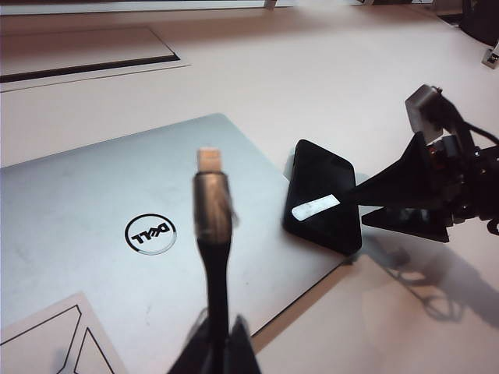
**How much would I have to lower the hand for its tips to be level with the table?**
~17.9 centimetres

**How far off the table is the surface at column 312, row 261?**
~1.9 centimetres

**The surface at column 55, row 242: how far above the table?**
~2.0 centimetres

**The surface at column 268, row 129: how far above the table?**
~0.0 centimetres

